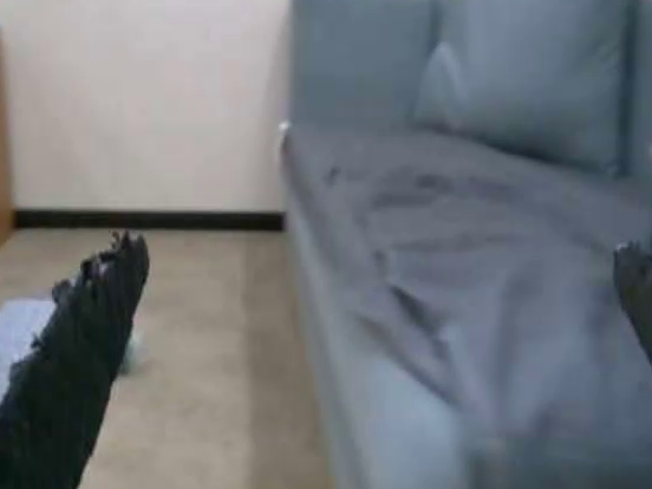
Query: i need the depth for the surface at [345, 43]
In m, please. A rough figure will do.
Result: 1.67 metres
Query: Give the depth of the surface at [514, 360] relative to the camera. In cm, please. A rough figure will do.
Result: 42 centimetres
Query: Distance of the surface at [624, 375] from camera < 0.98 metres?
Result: Yes
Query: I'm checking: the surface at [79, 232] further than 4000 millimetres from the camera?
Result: No
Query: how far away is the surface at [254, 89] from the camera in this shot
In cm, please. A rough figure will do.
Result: 182 centimetres
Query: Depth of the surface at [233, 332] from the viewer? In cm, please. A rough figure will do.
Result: 128 centimetres
